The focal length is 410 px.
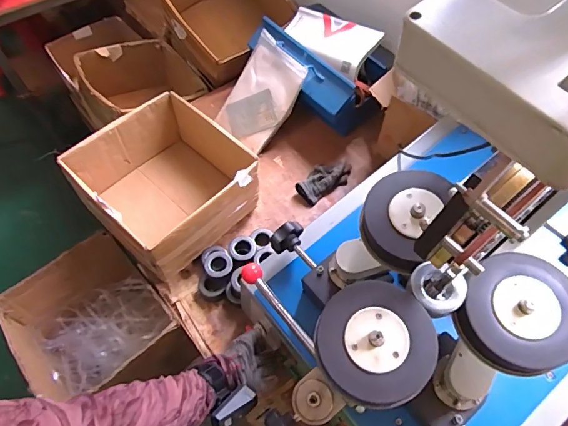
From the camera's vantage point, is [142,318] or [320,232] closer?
[320,232]

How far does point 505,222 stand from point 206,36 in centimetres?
139.3

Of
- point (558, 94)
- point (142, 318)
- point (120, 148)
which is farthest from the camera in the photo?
point (142, 318)

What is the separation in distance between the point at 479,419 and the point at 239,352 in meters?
0.373

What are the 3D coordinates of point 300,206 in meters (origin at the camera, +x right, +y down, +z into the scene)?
(0.044, -0.017, 1.049)

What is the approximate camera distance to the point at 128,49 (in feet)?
4.418

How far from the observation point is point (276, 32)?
1.103 m

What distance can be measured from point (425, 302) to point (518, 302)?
0.334 ft

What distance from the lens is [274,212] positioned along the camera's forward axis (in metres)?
1.041

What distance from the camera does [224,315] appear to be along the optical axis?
2.933 ft

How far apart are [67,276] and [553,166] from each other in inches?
41.40

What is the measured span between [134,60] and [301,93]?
2.157ft

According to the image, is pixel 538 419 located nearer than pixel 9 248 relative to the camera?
Yes

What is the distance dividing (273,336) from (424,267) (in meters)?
0.385

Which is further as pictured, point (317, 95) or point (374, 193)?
point (317, 95)

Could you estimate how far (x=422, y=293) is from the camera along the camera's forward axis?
479 mm

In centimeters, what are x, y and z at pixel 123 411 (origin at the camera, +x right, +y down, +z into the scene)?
(-17.9, 22.2, 45.4)

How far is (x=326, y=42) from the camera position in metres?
1.080

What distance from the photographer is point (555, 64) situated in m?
0.184

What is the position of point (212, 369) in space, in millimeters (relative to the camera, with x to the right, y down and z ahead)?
(-104, 228, 593)

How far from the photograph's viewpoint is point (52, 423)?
0.352 m

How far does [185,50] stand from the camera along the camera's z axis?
1300 millimetres

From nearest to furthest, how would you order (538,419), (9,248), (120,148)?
(538,419), (120,148), (9,248)
